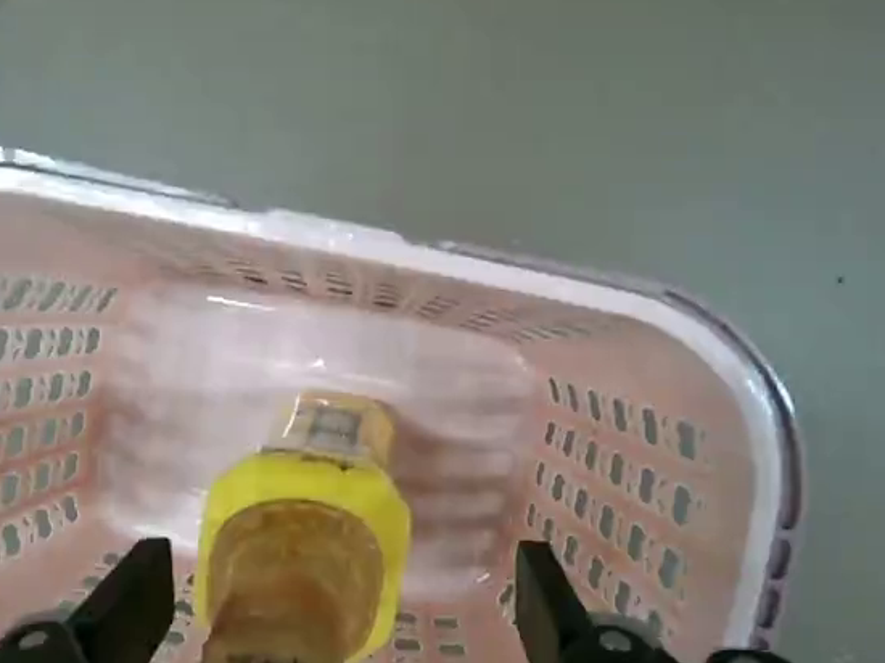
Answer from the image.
depth to the slim yellow plastic bottle at (304, 538): 15.7 centimetres
range to the pink basket at (18, 267): 23.1 centimetres
the slim yellow plastic bottle at (304, 538) lateral displacement: 1.1 centimetres to the left
the pink basket at (18, 267) vertical misalignment, end effector frame: 7.1 centimetres up
the pink basket at (18, 267) horizontal side vs hand: left
